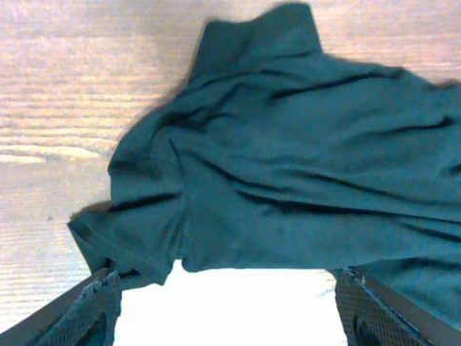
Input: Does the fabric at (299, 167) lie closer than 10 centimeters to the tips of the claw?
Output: No
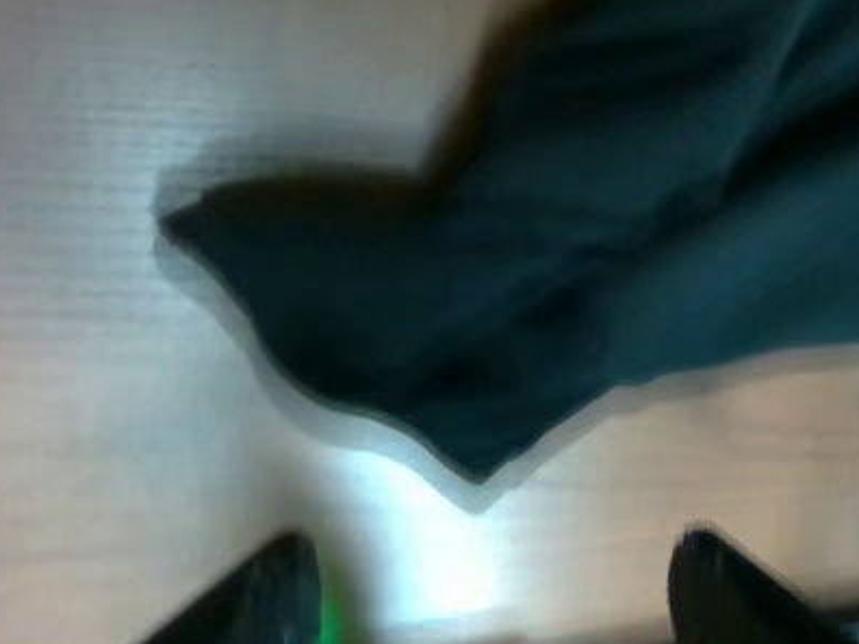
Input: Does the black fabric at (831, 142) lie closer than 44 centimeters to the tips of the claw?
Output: Yes
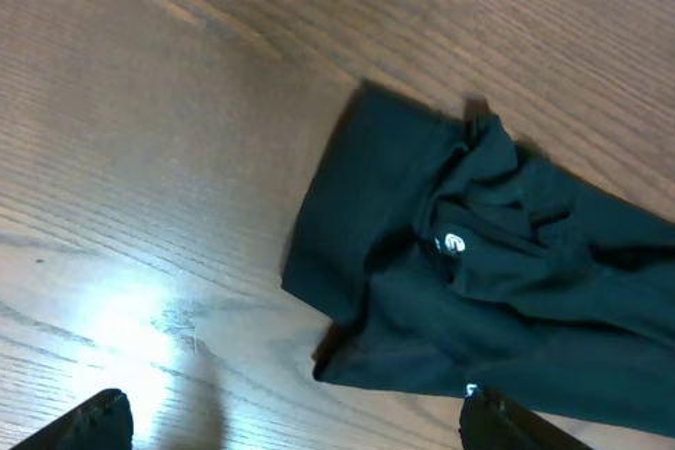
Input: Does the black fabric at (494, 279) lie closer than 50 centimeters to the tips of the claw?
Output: Yes
